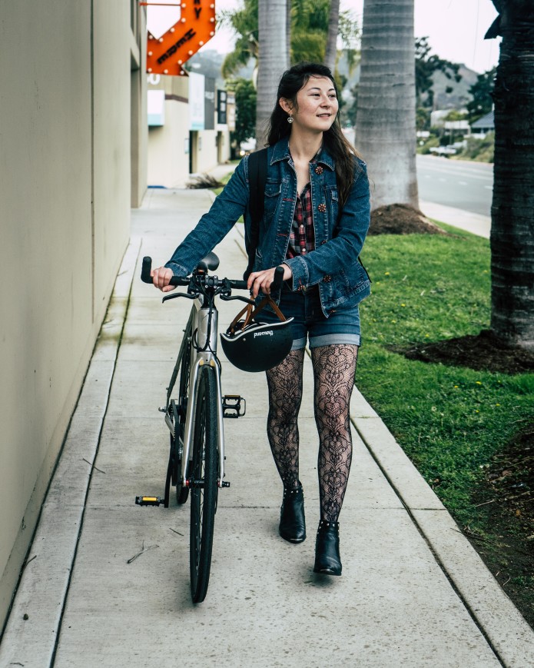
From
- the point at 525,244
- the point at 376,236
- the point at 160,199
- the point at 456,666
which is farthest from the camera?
the point at 160,199

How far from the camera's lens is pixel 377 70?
1466cm

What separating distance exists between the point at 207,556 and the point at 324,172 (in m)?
1.57

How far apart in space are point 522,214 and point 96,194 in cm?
342

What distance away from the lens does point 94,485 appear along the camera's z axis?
454 cm

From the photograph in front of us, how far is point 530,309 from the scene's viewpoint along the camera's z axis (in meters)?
6.89

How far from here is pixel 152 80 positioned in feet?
94.5

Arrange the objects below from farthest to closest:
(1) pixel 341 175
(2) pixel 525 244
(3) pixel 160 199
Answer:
(3) pixel 160 199 → (2) pixel 525 244 → (1) pixel 341 175

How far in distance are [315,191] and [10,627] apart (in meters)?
2.00

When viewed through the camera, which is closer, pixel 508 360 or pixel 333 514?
pixel 333 514

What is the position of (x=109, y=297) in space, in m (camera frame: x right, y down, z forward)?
(-1.61, -0.38, 9.32)

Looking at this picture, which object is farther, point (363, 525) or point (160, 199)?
point (160, 199)

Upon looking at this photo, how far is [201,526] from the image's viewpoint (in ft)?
11.1

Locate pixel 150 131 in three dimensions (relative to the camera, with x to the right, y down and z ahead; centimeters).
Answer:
(-407, -711, 3189)

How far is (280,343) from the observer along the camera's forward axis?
3.43 metres

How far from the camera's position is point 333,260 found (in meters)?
3.54

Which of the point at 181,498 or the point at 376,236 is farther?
the point at 376,236

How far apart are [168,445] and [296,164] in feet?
6.88

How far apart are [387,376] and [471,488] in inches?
85.9

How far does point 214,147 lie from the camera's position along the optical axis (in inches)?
2104

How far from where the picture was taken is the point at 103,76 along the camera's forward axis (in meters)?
8.30

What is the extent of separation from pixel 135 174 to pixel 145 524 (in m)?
16.1

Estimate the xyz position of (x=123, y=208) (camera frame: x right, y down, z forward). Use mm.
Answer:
(-1940, -1691, 12281)
